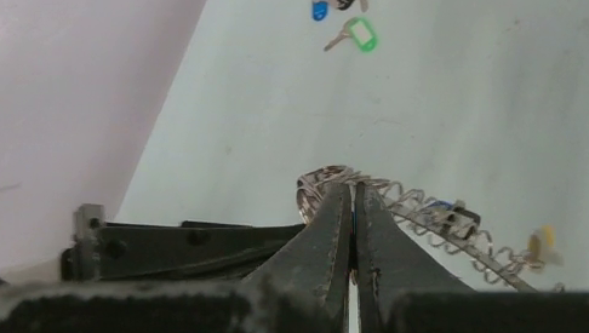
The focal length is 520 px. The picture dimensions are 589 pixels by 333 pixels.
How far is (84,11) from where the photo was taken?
29.02 inches

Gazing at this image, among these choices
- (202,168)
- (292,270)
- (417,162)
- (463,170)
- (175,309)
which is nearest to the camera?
(175,309)

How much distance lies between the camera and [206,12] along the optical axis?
30.45 inches

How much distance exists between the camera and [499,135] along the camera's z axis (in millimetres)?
441

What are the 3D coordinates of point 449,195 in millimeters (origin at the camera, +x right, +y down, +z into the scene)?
(139, 26, 455)

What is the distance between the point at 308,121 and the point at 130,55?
0.35 metres

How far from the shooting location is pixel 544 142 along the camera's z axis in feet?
1.36

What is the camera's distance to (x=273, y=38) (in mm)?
666

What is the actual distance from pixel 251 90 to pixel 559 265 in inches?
16.40

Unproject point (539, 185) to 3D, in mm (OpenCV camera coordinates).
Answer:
(201, 16, 407)

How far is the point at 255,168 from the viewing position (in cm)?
61.8

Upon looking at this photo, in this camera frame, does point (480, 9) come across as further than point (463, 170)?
Yes

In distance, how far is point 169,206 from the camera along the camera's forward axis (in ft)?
2.28

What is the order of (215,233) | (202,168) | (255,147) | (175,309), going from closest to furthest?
1. (175,309)
2. (215,233)
3. (255,147)
4. (202,168)

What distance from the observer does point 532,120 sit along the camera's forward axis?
426 millimetres

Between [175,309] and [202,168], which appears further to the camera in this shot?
[202,168]

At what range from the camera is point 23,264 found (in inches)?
30.07

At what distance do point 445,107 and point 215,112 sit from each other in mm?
325

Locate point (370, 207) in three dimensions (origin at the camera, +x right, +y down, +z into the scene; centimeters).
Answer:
(1.8, 0.9, 11.9)

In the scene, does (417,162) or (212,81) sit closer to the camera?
(417,162)

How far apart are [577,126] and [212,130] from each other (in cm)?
44.0

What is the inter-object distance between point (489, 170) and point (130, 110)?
22.47 inches

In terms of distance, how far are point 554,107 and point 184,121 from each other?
18.95 inches
